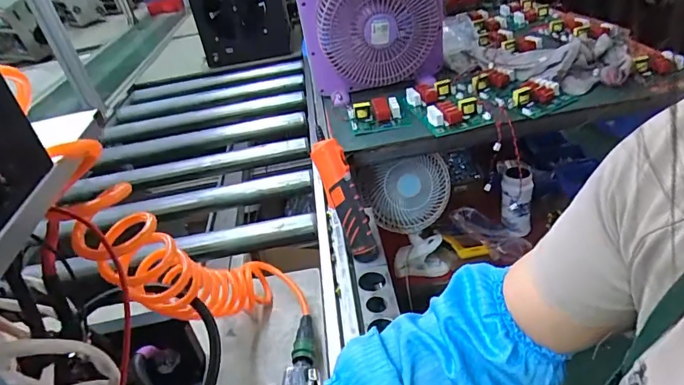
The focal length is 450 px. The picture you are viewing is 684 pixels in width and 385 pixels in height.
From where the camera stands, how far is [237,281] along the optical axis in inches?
22.64

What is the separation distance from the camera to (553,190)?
1.280 m

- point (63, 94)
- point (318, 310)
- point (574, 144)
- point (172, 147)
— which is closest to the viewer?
point (318, 310)

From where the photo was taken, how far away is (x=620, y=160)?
26.2cm

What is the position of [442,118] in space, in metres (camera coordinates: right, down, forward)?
(0.193, -0.143, 0.860)

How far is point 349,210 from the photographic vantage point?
0.664 m

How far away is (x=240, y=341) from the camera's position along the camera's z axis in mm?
564

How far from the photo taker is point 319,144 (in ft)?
2.177

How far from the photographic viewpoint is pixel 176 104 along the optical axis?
1303 mm

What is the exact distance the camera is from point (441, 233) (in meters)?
1.106

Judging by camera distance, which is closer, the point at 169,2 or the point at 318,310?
the point at 318,310

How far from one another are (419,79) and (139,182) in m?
0.672

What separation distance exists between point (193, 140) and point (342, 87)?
37.9 cm

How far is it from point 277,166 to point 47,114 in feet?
2.289

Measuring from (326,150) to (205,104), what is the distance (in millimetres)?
763

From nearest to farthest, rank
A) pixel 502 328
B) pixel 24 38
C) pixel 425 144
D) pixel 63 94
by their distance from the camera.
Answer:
pixel 502 328, pixel 425 144, pixel 63 94, pixel 24 38

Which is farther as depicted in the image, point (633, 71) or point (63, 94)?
point (63, 94)

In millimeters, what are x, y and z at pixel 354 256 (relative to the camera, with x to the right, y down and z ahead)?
(19, 97, 684)

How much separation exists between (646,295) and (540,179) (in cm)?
108.8

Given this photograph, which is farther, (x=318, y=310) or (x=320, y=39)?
(x=320, y=39)

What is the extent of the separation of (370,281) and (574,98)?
0.571 m

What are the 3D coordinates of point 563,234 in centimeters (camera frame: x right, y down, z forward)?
(15.5, 3.0, 31.4)

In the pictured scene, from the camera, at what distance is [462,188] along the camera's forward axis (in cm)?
131.6
